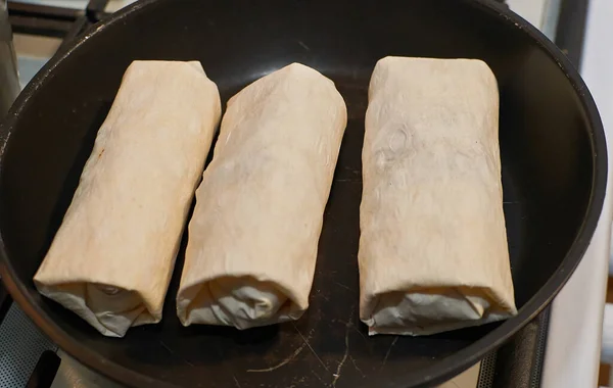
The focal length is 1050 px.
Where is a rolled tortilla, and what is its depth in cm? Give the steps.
Pixel: (432, 200)
Endpoints: (432, 59), (432, 333)
Size in pixels = 333 - 59 = 274 px
Real size ≈ 13.0 cm
Depth = focal length · real size / size in pixels = 1050 · 13.0 / 274 = 49.8 cm
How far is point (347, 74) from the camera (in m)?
0.619
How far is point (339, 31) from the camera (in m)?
0.615
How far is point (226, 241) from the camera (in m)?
0.484
